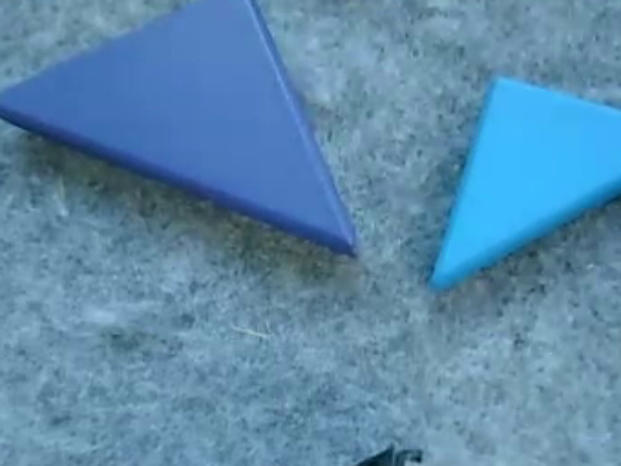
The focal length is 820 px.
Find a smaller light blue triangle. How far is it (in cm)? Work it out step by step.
Position in the image: (554, 154)
Edges: (498, 79), (572, 217)
Size in the image = √((572 − 498)² + (217 − 79)²) = 157 px
Actual size ≈ 2.4 cm
Depth = focal length × actual size ÷ size in the image = 820 × 2.4 ÷ 157 = 12.5 cm
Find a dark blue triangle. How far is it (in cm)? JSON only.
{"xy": [185, 99], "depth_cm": 13.0}
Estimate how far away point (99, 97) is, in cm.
13.1
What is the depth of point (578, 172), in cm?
12.5
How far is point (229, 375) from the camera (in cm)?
13.6
